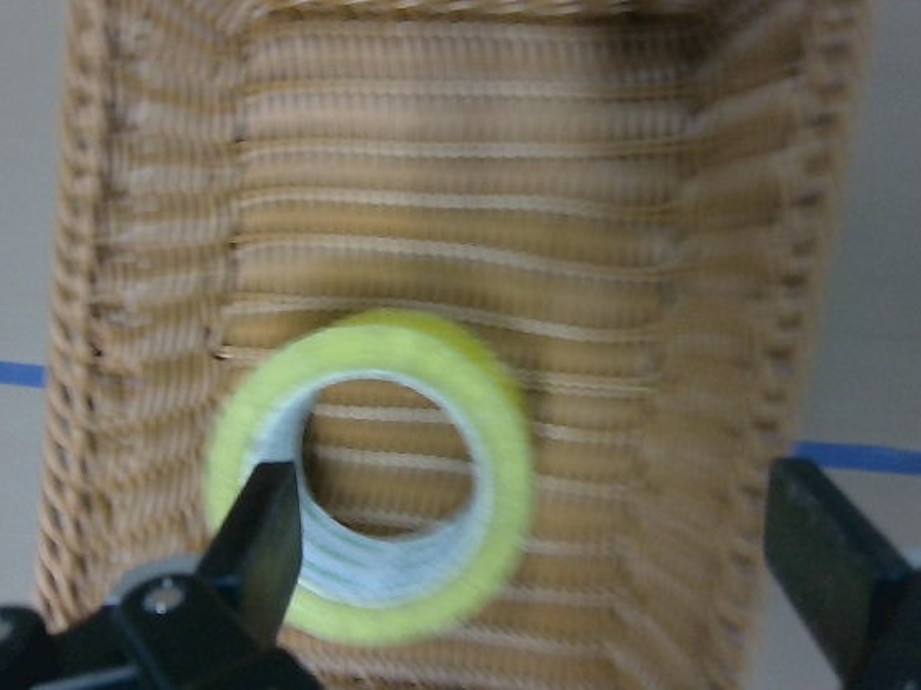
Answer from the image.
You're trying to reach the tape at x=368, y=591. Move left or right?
Left, that's it.

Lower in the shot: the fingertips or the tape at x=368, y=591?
The tape at x=368, y=591 is lower in the shot.

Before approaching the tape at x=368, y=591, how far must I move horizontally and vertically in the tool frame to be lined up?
Shift 2.1 in left and 3.7 in down.

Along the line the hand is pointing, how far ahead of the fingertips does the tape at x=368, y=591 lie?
The tape at x=368, y=591 is 4.1 in ahead.

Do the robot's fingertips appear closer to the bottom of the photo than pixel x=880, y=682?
No.

